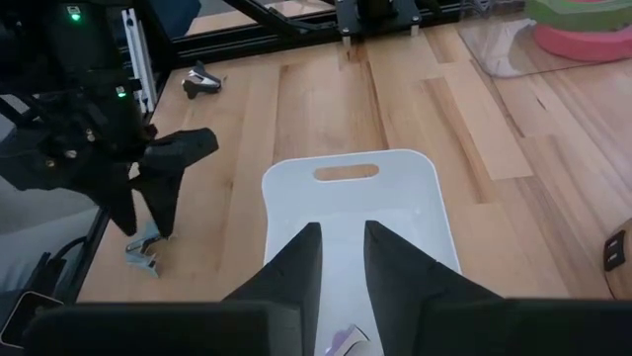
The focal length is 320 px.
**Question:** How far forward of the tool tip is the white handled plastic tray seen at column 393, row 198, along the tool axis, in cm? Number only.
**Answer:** 17.7

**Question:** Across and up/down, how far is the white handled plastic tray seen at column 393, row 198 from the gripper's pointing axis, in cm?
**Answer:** 6.4 right; 6.4 down

